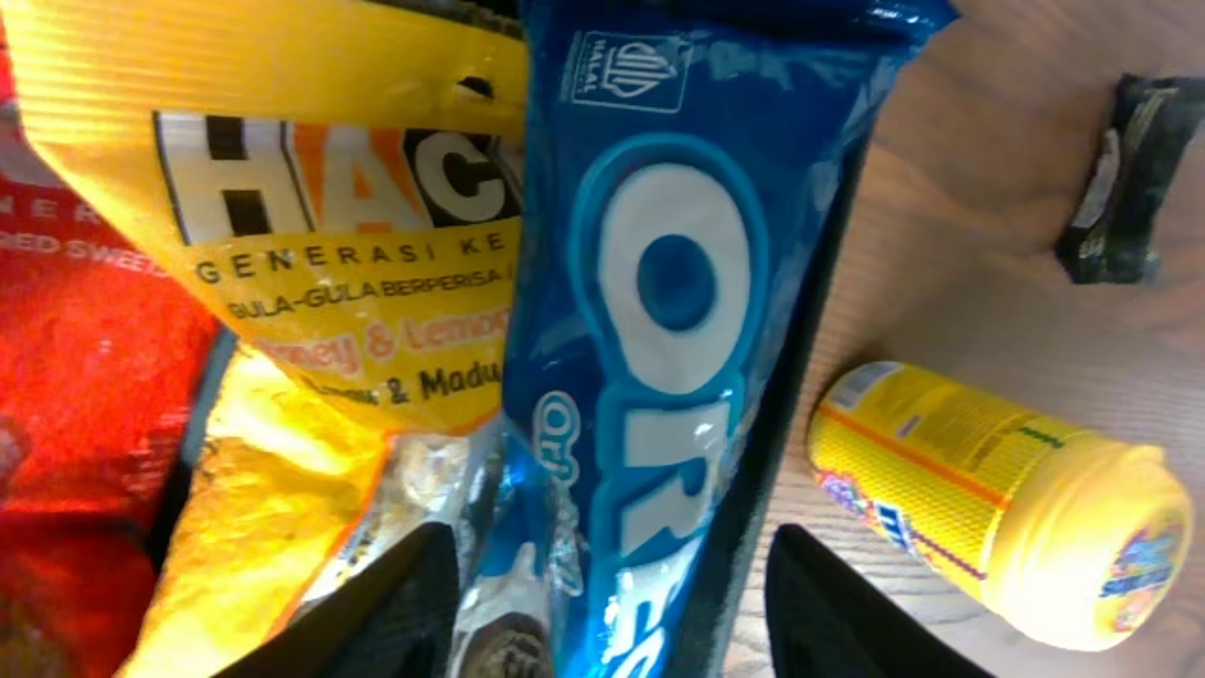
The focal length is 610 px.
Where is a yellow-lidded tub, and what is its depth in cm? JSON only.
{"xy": [1040, 509], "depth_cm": 14.9}
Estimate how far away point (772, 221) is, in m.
0.08
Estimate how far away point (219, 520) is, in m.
0.11
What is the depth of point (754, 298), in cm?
8.2
